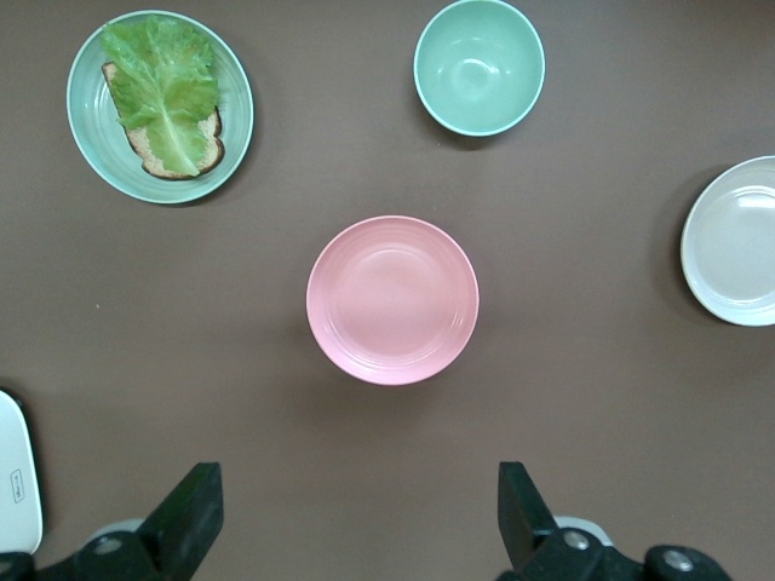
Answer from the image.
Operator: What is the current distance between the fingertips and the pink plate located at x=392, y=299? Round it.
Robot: 40 cm
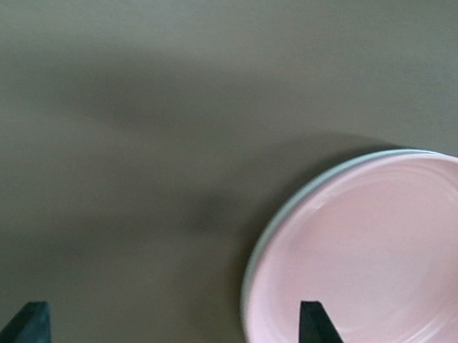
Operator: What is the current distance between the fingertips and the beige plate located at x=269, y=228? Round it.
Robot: 12 cm
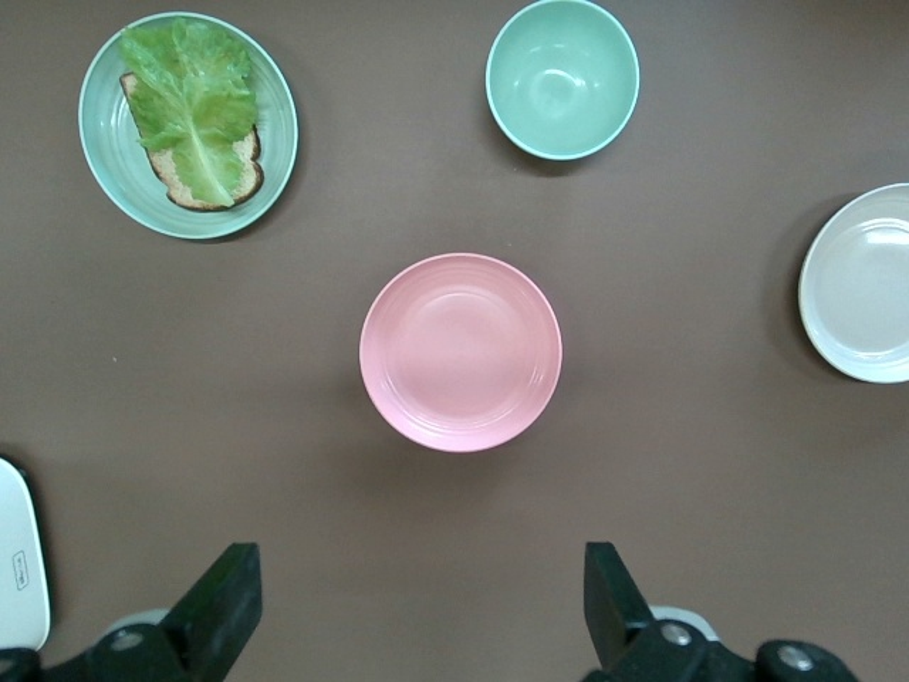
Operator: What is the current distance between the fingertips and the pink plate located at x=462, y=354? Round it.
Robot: 40 cm
